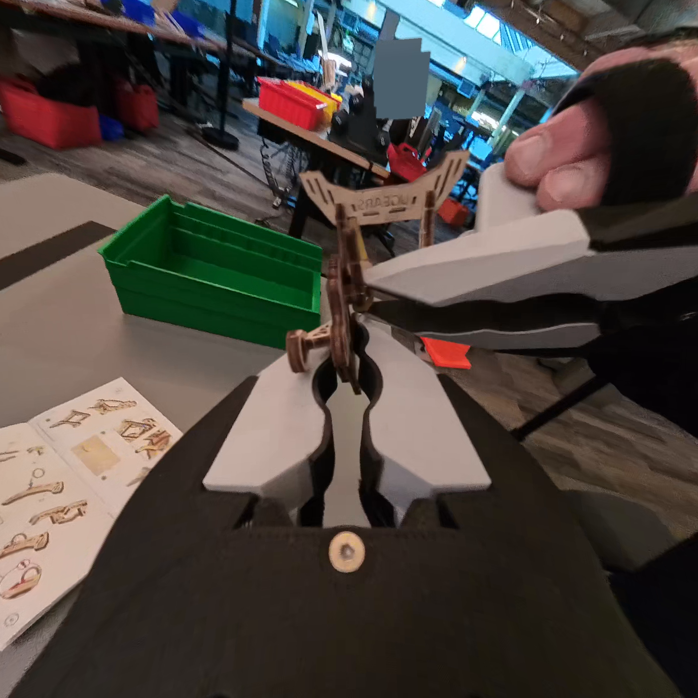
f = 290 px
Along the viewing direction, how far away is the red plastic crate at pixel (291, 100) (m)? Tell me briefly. 1.34 meters.
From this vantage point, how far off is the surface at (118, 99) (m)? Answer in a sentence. It's 2.44 meters away.
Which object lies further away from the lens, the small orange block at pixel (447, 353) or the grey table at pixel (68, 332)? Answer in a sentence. The small orange block is the farther one.
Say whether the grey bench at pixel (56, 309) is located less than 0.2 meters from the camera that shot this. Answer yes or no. no
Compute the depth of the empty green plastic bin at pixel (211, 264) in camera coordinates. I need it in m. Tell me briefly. Maybe 0.57 meters.
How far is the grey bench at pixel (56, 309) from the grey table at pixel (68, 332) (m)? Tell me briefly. Straight line: 0.05 meters.
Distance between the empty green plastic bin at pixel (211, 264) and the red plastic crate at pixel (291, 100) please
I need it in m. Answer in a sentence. It comes to 1.23 meters.
